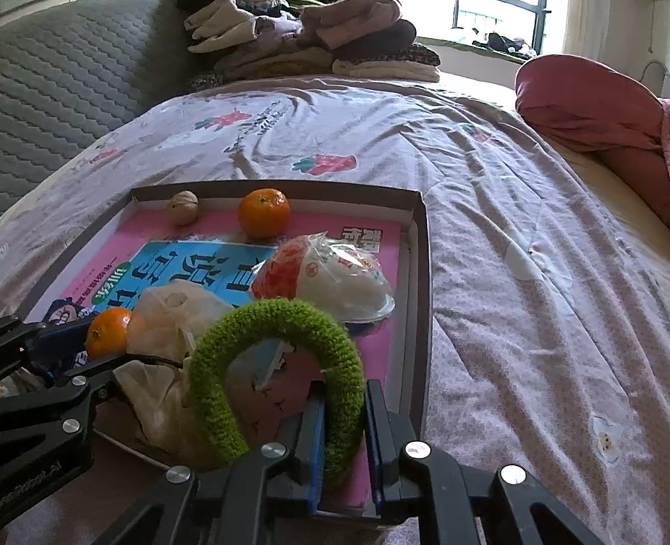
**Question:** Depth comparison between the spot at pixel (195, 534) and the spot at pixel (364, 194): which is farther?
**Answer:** the spot at pixel (364, 194)

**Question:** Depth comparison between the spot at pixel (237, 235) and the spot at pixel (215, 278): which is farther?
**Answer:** the spot at pixel (237, 235)

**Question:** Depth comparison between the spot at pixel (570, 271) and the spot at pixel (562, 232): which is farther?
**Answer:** the spot at pixel (562, 232)

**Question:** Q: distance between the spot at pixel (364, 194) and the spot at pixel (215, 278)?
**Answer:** about 13.2 centimeters

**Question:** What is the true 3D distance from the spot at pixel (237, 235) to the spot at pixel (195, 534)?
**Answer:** about 22.1 centimeters

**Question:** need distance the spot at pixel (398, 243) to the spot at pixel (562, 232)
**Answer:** about 18.0 centimeters

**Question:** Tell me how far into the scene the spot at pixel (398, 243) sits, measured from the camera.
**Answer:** about 22.7 centimeters

